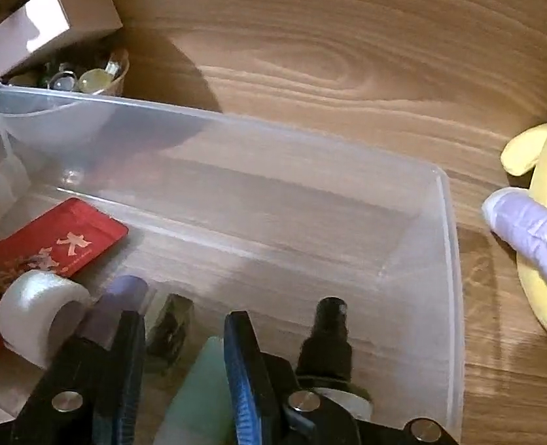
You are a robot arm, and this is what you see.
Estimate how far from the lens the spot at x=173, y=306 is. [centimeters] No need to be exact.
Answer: 16
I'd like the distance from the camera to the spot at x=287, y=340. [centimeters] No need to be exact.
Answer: 19
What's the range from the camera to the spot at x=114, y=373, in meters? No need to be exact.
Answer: 0.08
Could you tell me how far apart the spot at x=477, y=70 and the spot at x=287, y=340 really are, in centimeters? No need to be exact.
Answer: 21
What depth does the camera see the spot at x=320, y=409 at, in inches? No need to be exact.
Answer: 3
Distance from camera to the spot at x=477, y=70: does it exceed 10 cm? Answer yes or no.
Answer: Yes
